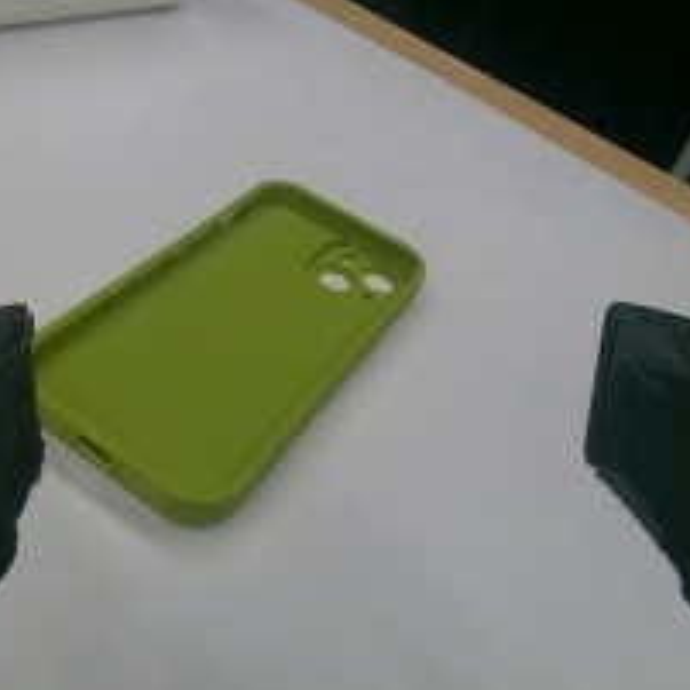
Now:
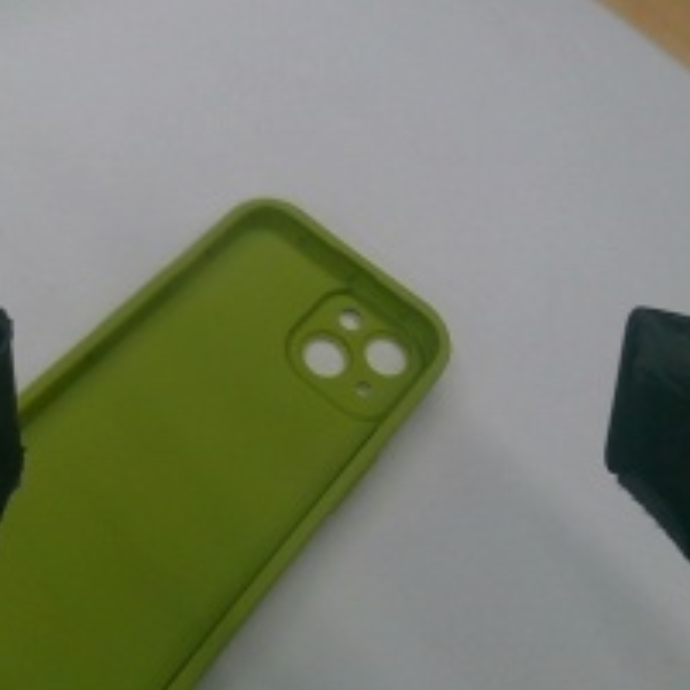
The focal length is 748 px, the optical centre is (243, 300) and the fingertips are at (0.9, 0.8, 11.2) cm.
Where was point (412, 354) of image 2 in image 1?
[397, 280]
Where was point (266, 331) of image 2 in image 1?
[285, 265]
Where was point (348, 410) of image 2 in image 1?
[354, 313]
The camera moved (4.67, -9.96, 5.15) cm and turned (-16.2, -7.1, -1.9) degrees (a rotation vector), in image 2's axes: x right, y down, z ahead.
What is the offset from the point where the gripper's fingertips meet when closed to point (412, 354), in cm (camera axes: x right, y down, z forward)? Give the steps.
Same point in image 1: (397, 280)
Lens distortion: small
With the camera's turn undone = (397, 280) rotated by (16.2, 7.1, 1.9) degrees = (512, 63)
Parallax in y = 63 - 354 = -291 px
Pixels from centre = 63 - 300 = -237 px
Depth = (focal length × move down - pixels from centre × move ahead) / parallax = (748 × (-9.96) - (-237) × 5.15) / (-291) = (-7450.08 - (-1220.55)) / (-291) = -6229.53 / (-291) = 21.4 cm
Right of the camera = (x - centre x) × depth / focal length = (412 - 243) × 21.4 / 748 = 4.8 cm
Down from the camera = (y - centre y) × depth / focal length = (354 - 300) × 21.4 / 748 = 1.5 cm
Offset = (right, down, depth) - fingertips = (4.8, 1.5, 21.4) - (0.9, 0.8, 11.2) = (3.9, 0.7, 10.2) cm
Between the fingers? no
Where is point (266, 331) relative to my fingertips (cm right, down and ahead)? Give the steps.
Same point in image 1: (285, 265)
Lens distortion: small
With the camera's turn undone = (285, 265) rotated by (16.2, 7.1, 1.9) degrees = (390, 45)
Parallax in y = 45 - 331 = -286 px
Pixels from centre = 45 - 300 = -255 px
Depth = (focal length × move down - pixels from centre × move ahead) / parallax = (748 × (-9.96) - (-255) × 5.15) / (-286) = (-7450.08 - (-1313.25)) / (-286) = -6136.83 / (-286) = 21.5 cm
Right of the camera = (x - centre x) × depth / focal length = (266 - 243) × 21.5 / 748 = 0.7 cm
Down from the camera = (y - centre y) × depth / focal length = (331 - 300) × 21.5 / 748 = 0.9 cm
Offset = (right, down, depth) - fingertips = (0.7, 0.9, 21.5) - (0.9, 0.8, 11.2) = (-0.2, 0.1, 10.3) cm
Between the fingers? no
